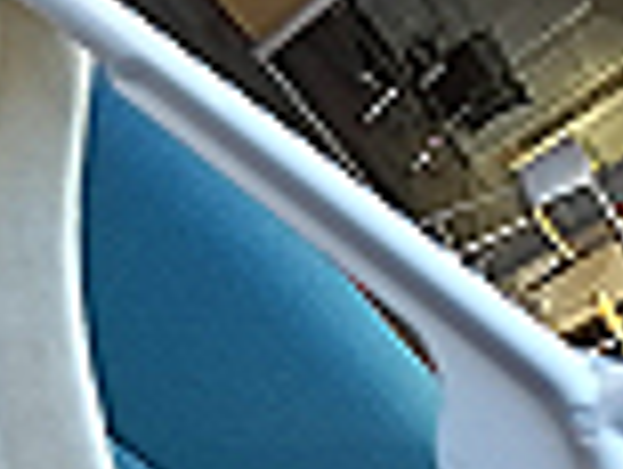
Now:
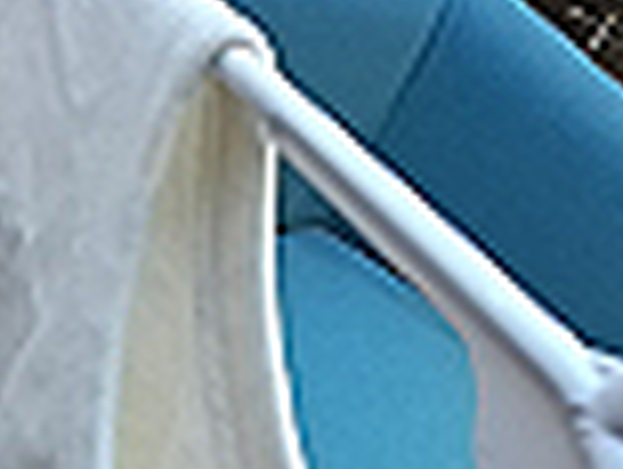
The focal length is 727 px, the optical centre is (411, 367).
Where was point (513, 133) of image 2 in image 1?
[151, 225]
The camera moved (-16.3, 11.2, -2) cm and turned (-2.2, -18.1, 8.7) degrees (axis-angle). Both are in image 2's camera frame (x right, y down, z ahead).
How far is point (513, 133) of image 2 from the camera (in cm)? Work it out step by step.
Match in image 1: (151, 225)
Lens distortion: small
Corrected for the turn = (151, 225) rotated by (2.2, 18.1, -8.7) degrees = (370, 227)
Shift in x = 370 - 513 = -143 px
Pixels from centre = 370 - 411 = -41 px
Depth = (focal length * move right - pixels from centre * move ahead) / shift = (727 * (-16.3) - (-41) * (-2)) / (-143) = (-11850.1 - 82) / (-143) = -11932.1 / (-143) = 83.4 cm
